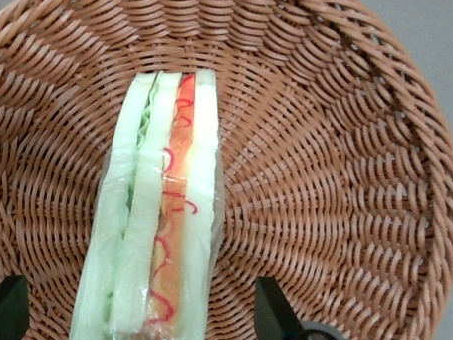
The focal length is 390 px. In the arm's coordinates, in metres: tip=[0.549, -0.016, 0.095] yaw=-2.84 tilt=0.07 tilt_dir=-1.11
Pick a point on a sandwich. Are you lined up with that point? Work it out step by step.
Sandwich: pixel (151, 232)
Spot straight below the gripper: (144, 282)
Gap right in the image ≈ 0.004 m
Gap up in the image ≈ 0.024 m
Image right, in the arm's axes = (cos(yaw), sin(yaw)) = (cos(-2.84), sin(-2.84)) = (-0.955, -0.297)
Image up, in the arm's axes = (-sin(yaw), cos(yaw)) = (0.297, -0.955)
Move = gap right · image right + gap up · image up = 0.004 · (-0.955, -0.297) + 0.024 · (0.297, -0.955) = (0.003, -0.024) m
New position = tip + move = (0.549, -0.016) + (0.003, -0.024) = (0.552, -0.040) m
Distance to move = √(0.003² + (-0.024)²) = 0.024 m
Lined up (within 0.02 m)? 0.024 ≥ 0.02, so no
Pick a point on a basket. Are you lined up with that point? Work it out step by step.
Basket: pixel (329, 95)
Spot straight below the gripper: (144, 282)
Gap right in the image ≈ 0.105 m
Gap up in the image ≈ 0.082 m
Image right, in the arm's axes = (cos(yaw), sin(yaw)) = (cos(-2.84), sin(-2.84)) = (-0.955, -0.297)
Image up, in the arm's axes = (-sin(yaw), cos(yaw)) = (0.297, -0.955)
Move = gap right · image right + gap up · image up = 0.105 · (-0.955, -0.297) + 0.082 · (0.297, -0.955) = (-0.076, -0.109) m
New position = tip + move = (0.549, -0.016) + (-0.076, -0.109) = (0.473, -0.125) m
Distance to move = √((-0.076)² + (-0.109)²) = 0.133 m
Lined up (within 0.02 m)? 0.133 ≥ 0.02, so no
